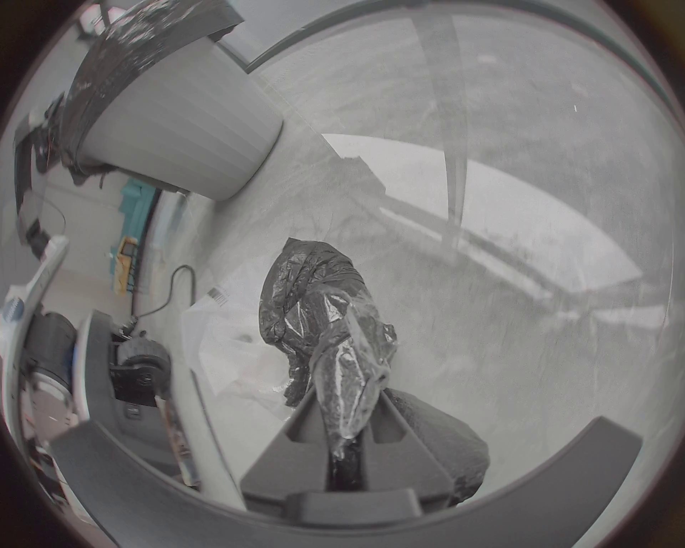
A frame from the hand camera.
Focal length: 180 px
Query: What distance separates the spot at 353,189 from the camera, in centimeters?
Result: Depth: 14.7cm.
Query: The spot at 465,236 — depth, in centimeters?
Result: 10.2cm from the camera.
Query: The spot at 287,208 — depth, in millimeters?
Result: Estimated at 183mm.
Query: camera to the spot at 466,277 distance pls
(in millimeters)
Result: Roughly 97mm from the viewpoint.
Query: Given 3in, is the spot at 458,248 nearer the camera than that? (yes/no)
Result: No
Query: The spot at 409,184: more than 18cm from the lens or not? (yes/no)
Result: No
